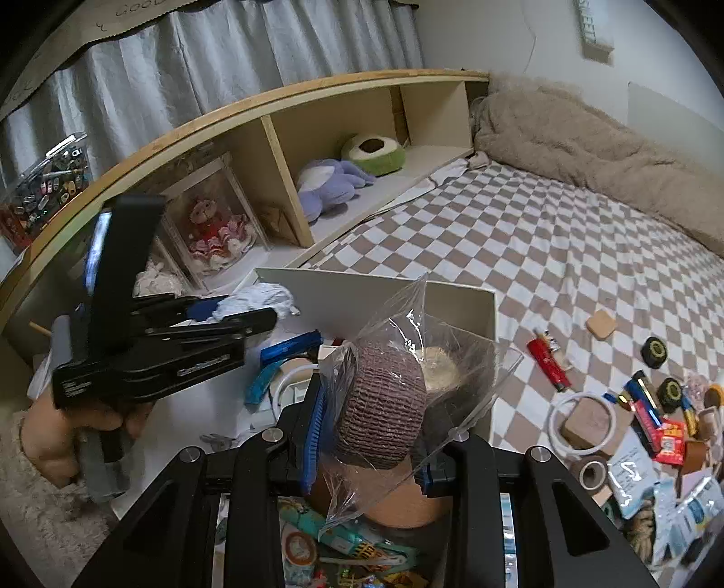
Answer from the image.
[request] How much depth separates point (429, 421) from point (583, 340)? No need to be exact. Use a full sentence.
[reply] The distance from the camera to point (583, 340) minus the distance to point (429, 421) comes out to 22 centimeters.
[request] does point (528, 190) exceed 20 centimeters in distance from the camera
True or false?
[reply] true
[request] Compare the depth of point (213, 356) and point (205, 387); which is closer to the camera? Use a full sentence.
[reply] Of point (213, 356) and point (205, 387), the one in front from the camera's view is point (213, 356).
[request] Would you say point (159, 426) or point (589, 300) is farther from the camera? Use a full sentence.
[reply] Comparing point (159, 426) with point (589, 300), the object at greater depth is point (589, 300).
